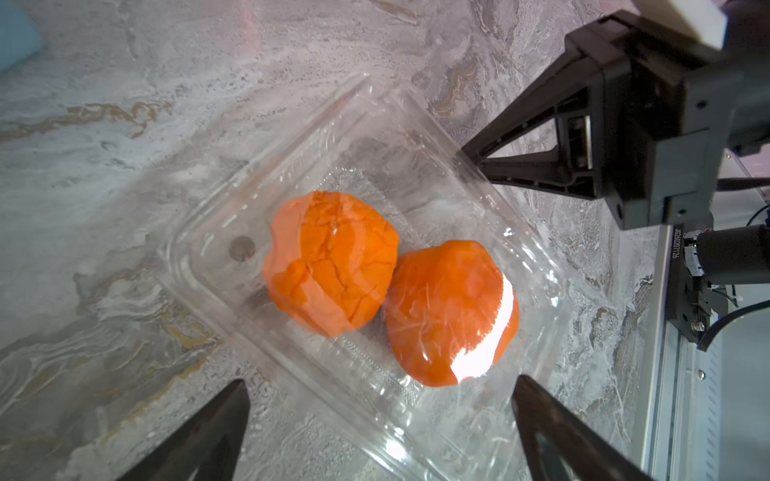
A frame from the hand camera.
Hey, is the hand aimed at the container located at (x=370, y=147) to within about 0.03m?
no
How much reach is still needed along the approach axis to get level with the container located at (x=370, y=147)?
147mm.
